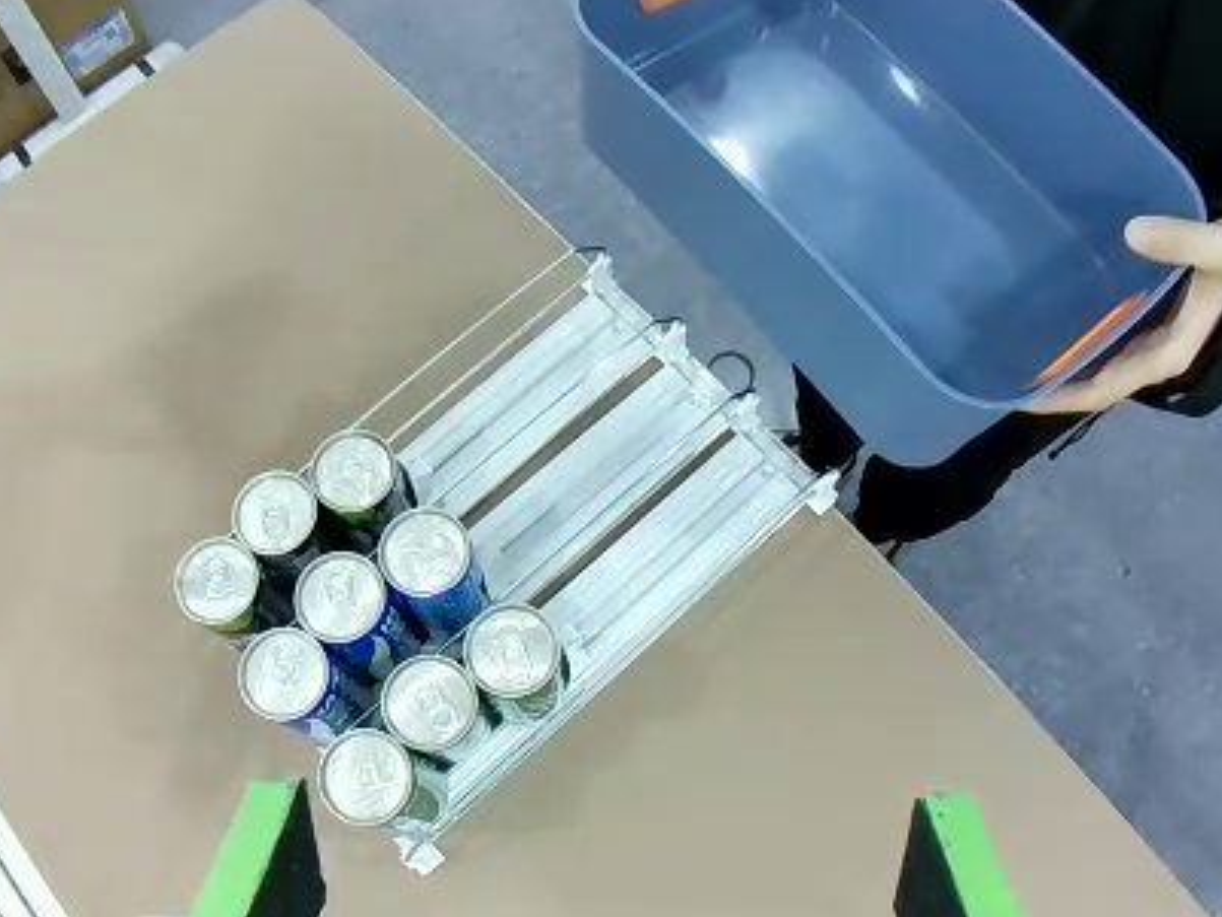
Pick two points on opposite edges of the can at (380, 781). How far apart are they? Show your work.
Actual span: about 4.9 cm
Opposite edges: (380, 732), (380, 824)
Apparent span = 824 - 732 = 92 px
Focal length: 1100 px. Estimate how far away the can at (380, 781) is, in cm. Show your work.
Distance = focal length * actual span / apparent span = 1100 * 4.9 / 92 = 58.6 cm
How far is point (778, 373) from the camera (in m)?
1.769
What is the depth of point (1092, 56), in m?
0.547
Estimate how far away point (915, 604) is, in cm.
73.5
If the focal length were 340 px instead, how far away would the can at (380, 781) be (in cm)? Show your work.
Distance = focal length * actual span / apparent span = 340 * 4.9 / 92 = 18.1 cm
